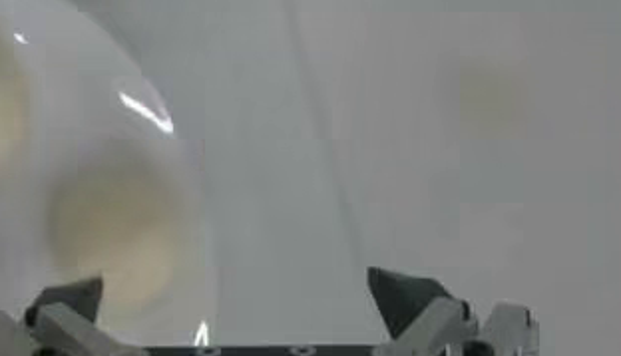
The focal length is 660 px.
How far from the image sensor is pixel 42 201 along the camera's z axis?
342 millimetres

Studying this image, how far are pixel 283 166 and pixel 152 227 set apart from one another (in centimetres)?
15.1

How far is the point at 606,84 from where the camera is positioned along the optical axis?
467 millimetres

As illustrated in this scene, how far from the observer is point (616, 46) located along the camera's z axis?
0.460m

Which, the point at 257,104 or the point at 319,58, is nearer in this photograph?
the point at 257,104

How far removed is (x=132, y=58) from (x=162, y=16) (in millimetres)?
48

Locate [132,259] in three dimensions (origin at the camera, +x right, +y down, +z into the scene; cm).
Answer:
(-10.5, 4.8, 37.8)

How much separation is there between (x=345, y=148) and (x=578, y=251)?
19.0cm

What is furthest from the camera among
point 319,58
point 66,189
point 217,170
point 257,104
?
point 319,58

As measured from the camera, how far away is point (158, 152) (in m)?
0.396

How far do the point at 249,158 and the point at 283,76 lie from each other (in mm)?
89

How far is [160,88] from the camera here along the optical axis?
16.95 inches

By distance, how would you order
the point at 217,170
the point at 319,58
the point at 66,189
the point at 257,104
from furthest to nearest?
the point at 319,58 → the point at 257,104 → the point at 217,170 → the point at 66,189

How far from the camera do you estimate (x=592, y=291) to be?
0.494 m

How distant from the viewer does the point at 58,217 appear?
0.347 metres

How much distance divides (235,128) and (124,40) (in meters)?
0.110

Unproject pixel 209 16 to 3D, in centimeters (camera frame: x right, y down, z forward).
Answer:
(-7.6, -12.2, 48.4)

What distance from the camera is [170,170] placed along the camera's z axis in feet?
1.318

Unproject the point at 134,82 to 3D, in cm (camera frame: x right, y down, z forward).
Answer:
(-10.6, -5.7, 38.2)

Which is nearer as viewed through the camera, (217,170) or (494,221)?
(217,170)

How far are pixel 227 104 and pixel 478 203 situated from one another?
20.5 cm

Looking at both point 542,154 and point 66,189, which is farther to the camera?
point 542,154

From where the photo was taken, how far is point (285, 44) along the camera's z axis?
553 millimetres
